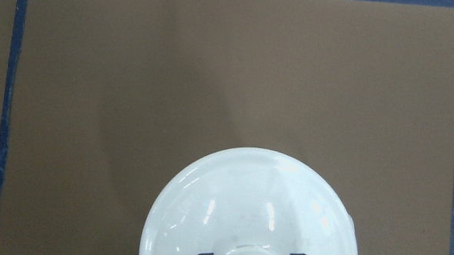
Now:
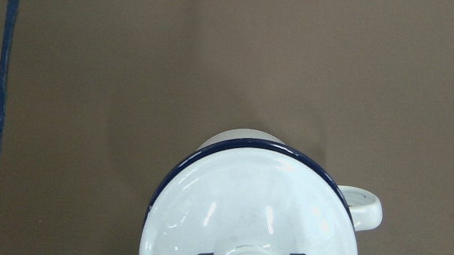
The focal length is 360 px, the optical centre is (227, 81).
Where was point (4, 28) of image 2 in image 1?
[7, 66]
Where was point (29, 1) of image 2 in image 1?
[31, 42]
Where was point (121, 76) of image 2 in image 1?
[117, 110]
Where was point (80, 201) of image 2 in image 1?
[79, 227]
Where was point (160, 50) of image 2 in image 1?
[153, 85]
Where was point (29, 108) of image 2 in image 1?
[30, 140]
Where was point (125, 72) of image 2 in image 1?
[121, 106]
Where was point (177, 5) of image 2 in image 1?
[168, 43]
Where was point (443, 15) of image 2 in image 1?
[410, 50]
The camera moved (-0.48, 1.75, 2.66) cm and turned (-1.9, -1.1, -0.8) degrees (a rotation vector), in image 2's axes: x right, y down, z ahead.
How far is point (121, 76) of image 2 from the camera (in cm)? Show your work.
Match in image 1: (117, 110)
Lens distortion: small
With the camera's turn undone = (117, 110) rotated by (1.9, 1.1, 0.8) degrees = (124, 96)
Shift in y = 96 − 76 = 20 px
Pixels from centre = 96 − 81 = 15 px
Depth = (focal length × move down − pixels from centre × move ahead) / shift = (360 × 1.75 − 15 × 2.66) / 20 = (630 − 39.9) / 20 = 590.1 / 20 = 29.5 cm
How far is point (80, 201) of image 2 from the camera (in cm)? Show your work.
Match in image 1: (79, 227)
Lens distortion: small
With the camera's turn undone = (79, 227) rotated by (1.9, 1.1, 0.8) degrees = (87, 210)
Shift in y = 210 − 201 = 9 px, too small to triangulate
Estimated depth ≈ 29.2 cm
